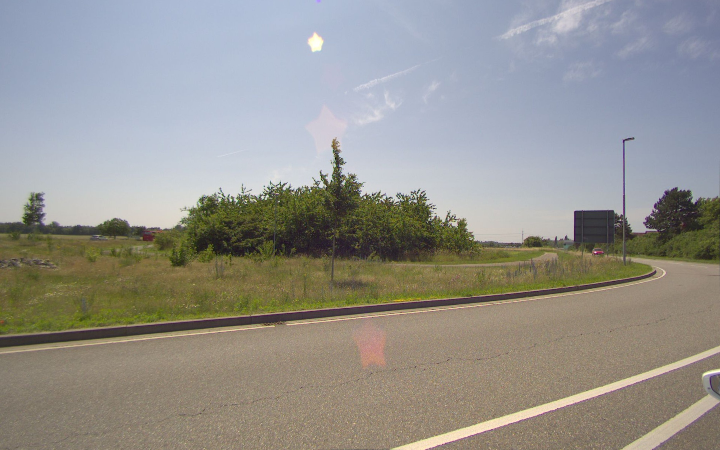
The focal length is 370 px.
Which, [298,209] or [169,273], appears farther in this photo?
[298,209]

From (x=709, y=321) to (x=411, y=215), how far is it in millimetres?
27129

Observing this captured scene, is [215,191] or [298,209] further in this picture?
[215,191]

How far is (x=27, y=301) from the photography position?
25.3ft

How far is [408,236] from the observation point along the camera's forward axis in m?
33.9

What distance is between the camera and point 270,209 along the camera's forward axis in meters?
34.8

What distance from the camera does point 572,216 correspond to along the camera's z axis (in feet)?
120

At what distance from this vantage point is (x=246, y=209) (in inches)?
1685

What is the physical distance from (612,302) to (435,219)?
1104 inches

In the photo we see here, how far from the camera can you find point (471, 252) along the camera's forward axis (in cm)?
3453

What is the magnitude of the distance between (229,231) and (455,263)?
22618mm

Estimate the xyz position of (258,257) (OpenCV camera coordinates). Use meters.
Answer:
(-6.00, 1.64, 21.32)

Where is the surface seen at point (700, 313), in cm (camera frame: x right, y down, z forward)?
(699, 170, 765)

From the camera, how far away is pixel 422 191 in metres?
40.3

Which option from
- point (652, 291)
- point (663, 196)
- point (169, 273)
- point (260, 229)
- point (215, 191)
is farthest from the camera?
point (663, 196)

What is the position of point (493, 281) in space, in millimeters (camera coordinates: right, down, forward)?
(4507, 1782, 12703)

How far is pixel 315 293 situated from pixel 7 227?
196 feet

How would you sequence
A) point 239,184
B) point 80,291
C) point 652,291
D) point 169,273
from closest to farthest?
point 80,291
point 652,291
point 169,273
point 239,184

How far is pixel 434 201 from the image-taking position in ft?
132

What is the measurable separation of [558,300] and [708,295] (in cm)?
471

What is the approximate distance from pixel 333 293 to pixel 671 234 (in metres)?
78.7

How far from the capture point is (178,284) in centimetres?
1197

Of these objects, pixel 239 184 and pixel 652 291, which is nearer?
pixel 652 291
